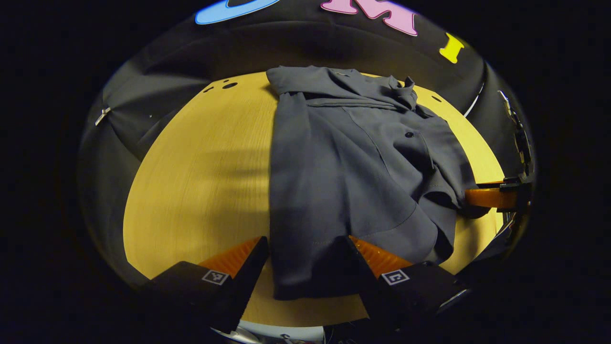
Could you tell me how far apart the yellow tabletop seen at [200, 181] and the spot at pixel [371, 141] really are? ~250 millimeters.
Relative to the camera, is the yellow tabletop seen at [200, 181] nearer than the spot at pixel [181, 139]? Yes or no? Yes.
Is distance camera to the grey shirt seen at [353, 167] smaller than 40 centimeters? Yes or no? Yes.
